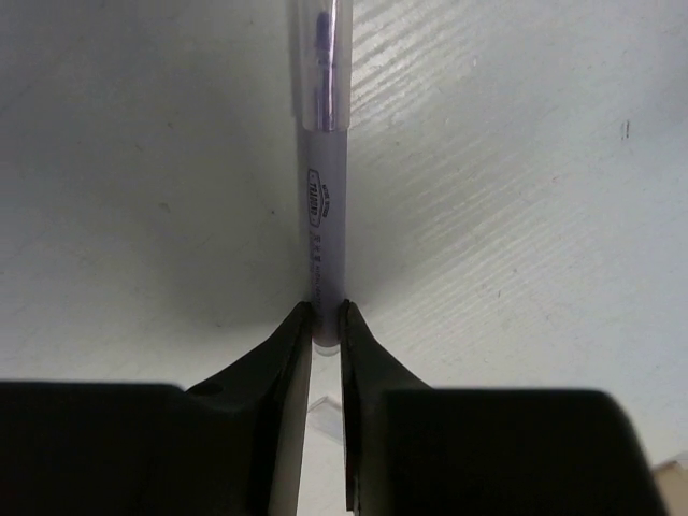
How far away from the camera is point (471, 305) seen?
0.162 meters

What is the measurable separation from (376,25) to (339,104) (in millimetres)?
21

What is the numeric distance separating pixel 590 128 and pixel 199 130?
11.6 centimetres

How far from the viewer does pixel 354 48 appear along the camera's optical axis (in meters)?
0.104

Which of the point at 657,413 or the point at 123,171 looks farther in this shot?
the point at 657,413

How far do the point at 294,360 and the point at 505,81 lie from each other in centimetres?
9.4

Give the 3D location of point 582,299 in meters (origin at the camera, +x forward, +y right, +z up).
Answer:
(0.172, 0.098, -0.014)

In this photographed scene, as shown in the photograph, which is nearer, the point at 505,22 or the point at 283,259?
the point at 505,22

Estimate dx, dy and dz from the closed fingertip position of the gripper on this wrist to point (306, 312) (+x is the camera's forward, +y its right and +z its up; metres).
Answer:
(-0.018, -0.005, 0.002)

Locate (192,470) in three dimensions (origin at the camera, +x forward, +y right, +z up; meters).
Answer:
(0.043, -0.015, -0.021)

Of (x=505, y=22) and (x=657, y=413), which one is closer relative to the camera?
(x=505, y=22)

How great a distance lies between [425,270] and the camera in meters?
0.148

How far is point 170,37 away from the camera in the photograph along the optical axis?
0.096 meters

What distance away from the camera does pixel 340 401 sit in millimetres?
180

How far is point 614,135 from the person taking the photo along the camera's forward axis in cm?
13.2

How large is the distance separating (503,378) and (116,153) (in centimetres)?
17.6

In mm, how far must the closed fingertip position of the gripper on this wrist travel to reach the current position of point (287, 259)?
26

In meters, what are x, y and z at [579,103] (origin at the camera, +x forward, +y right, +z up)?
(0.124, 0.070, 0.048)

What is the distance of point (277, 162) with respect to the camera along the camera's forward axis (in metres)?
0.117

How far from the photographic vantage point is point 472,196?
0.135 metres

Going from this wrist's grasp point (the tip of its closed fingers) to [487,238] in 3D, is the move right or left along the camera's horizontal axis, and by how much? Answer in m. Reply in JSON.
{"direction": "right", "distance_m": 0.056}

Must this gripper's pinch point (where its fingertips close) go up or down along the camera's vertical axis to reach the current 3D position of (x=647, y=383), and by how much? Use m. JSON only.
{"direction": "down", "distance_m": 0.046}

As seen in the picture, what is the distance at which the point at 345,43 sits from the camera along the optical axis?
0.336 ft

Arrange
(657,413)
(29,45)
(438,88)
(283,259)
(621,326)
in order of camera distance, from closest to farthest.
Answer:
1. (29,45)
2. (438,88)
3. (283,259)
4. (621,326)
5. (657,413)

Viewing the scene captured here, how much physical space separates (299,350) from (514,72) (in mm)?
95

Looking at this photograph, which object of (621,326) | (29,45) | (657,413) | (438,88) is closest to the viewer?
(29,45)
